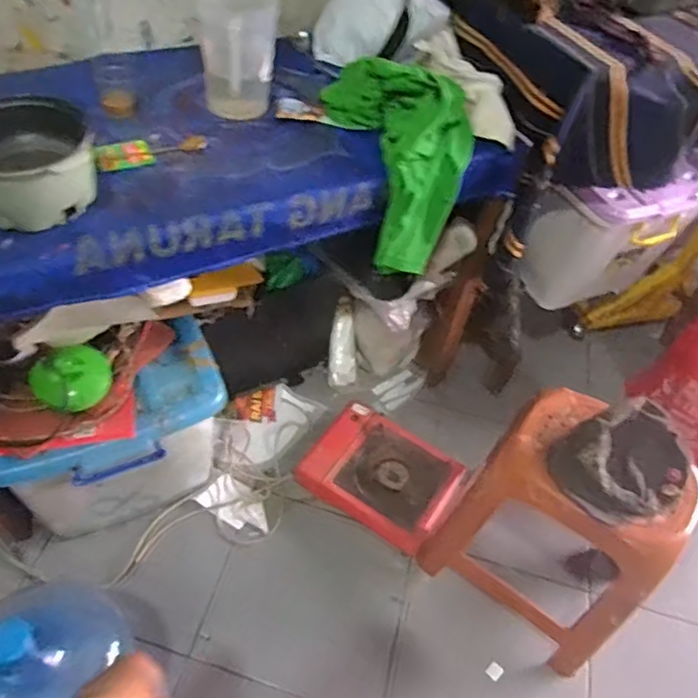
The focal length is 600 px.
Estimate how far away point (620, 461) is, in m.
0.994
